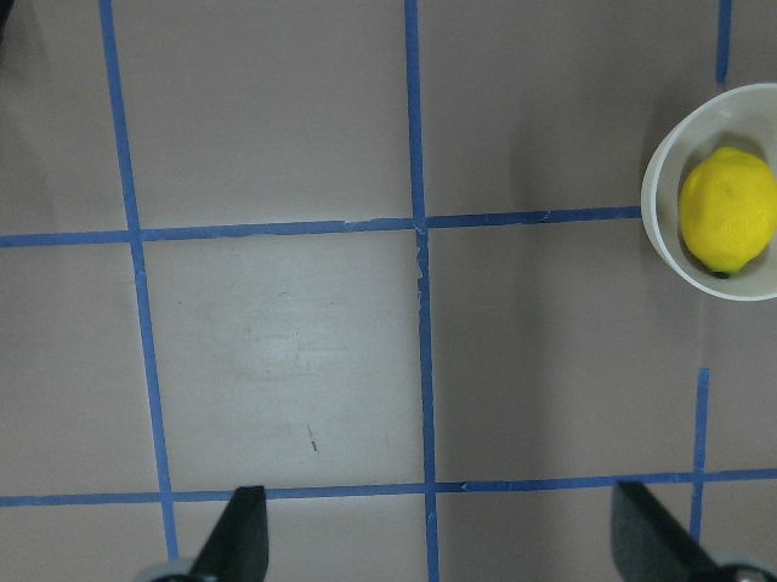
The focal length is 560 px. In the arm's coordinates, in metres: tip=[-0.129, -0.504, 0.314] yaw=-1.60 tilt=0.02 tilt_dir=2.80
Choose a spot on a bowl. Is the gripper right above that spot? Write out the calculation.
Bowl: pixel (741, 118)
Where the gripper would land: (411, 310)
Offset right in the picture: about 0.253 m
Offset up in the picture: about 0.149 m
Picture right, in the arm's axes = (cos(yaw), sin(yaw)) = (cos(-1.60), sin(-1.60)) = (-0.029, -1.000)
Picture up, in the arm's axes = (-sin(yaw), cos(yaw)) = (1.000, -0.029)
Move = offset right * picture right + offset up * picture up = 0.253 * (-0.029, -1.000) + 0.149 * (1.000, -0.029) = (0.142, -0.257) m
Target = tip + move = (-0.129, -0.504) + (0.142, -0.257) = (0.013, -0.761) m
Distance to move = sqrt(0.142^2 + (-0.257)^2) = 0.294 m
Lined up (within 0.02 m)? 0.294 >= 0.02, so no
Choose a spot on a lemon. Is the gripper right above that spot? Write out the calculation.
Lemon: pixel (730, 190)
Where the gripper would land: (411, 310)
Offset right in the picture: about 0.226 m
Offset up in the picture: about 0.094 m
Picture right, in the arm's axes = (cos(yaw), sin(yaw)) = (cos(-1.60), sin(-1.60)) = (-0.029, -1.000)
Picture up, in the arm's axes = (-sin(yaw), cos(yaw)) = (1.000, -0.029)
Move = offset right * picture right + offset up * picture up = 0.226 * (-0.029, -1.000) + 0.094 * (1.000, -0.029) = (0.087, -0.229) m
Target = tip + move = (-0.129, -0.504) + (0.087, -0.229) = (-0.042, -0.733) m
Distance to move = sqrt(0.087^2 + (-0.229)^2) = 0.245 m
Lined up (within 0.02 m)? 0.245 >= 0.02, so no
